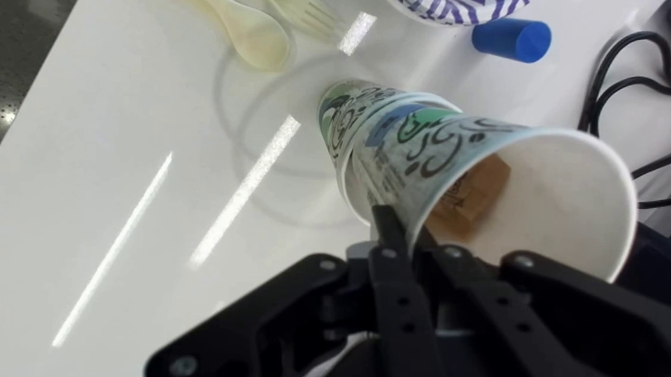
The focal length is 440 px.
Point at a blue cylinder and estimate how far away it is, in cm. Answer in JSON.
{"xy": [511, 39], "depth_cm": 31.7}
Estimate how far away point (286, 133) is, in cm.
36.3
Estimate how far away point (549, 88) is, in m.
0.399
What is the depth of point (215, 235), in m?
0.387
